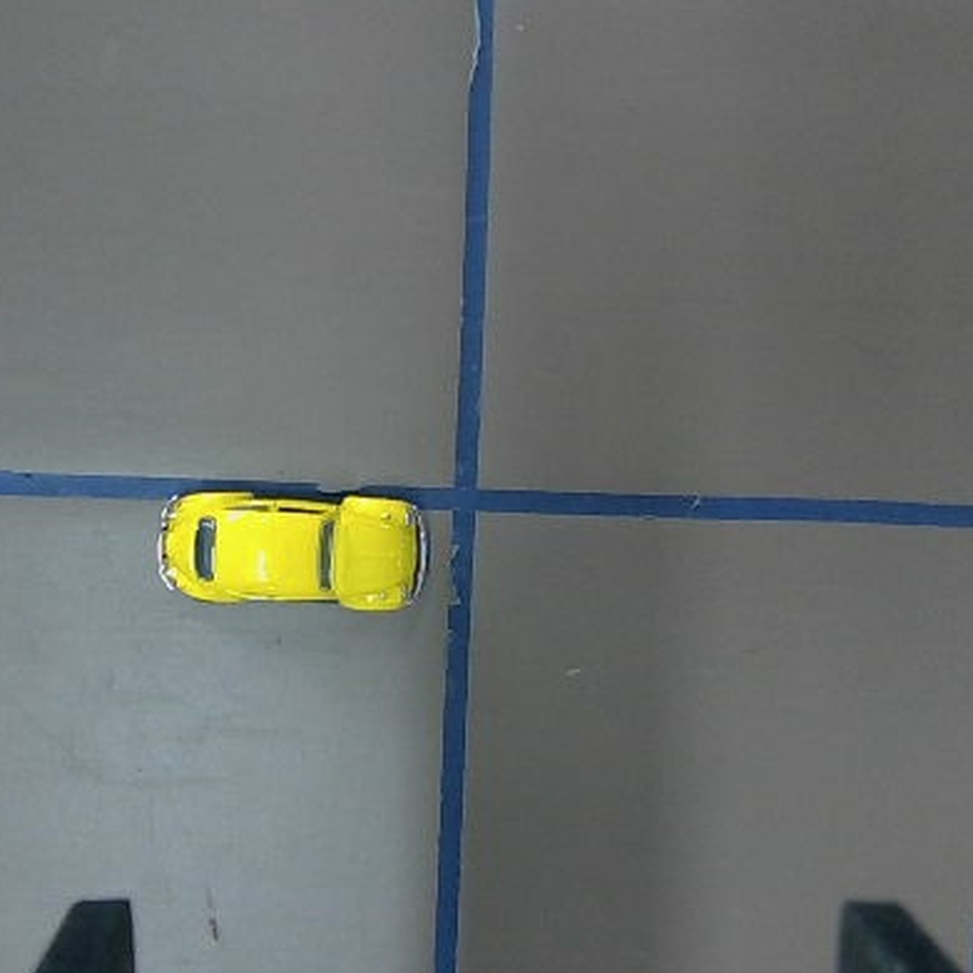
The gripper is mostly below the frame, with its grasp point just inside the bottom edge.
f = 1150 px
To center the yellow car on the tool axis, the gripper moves 2.7 cm to the left and 0.6 cm up.
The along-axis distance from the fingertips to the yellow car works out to 31.7 cm.
